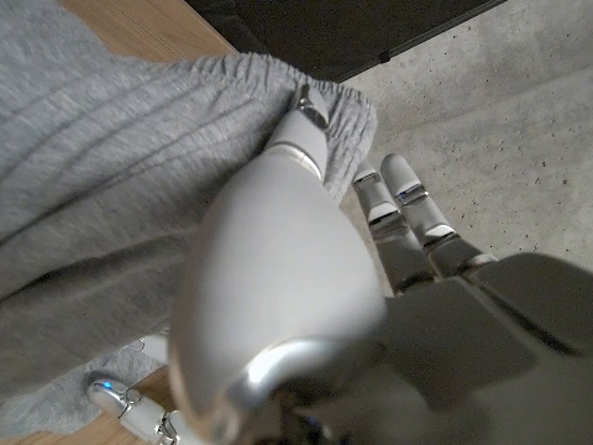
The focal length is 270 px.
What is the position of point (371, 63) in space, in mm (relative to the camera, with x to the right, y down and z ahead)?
(183, -359, 700)

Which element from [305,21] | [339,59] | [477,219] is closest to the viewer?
[305,21]

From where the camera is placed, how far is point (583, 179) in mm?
672

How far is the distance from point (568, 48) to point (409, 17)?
0.42 meters

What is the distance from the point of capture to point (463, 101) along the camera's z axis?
76.0cm

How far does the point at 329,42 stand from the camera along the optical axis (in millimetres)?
594

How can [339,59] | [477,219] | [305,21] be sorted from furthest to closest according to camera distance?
[477,219] > [339,59] > [305,21]

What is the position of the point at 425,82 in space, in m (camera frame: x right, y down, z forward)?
(0.359, -0.358, 0.792)

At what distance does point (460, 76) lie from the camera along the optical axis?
76.0cm

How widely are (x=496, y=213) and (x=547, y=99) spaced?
26.8 cm

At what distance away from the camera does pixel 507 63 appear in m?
0.72

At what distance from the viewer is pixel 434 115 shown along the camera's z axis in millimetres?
789

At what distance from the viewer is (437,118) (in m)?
0.79

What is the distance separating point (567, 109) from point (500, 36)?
22.8 cm

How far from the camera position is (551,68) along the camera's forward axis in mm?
691

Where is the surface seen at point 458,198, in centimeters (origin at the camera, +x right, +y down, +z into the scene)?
(44.6, -5.9, 77.1)

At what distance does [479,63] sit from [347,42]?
391 mm

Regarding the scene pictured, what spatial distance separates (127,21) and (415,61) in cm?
71.9

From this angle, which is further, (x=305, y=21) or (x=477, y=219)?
(x=477, y=219)

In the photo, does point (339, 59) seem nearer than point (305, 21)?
No

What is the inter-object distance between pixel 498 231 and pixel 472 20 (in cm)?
49.3

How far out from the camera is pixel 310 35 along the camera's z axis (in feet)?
1.84
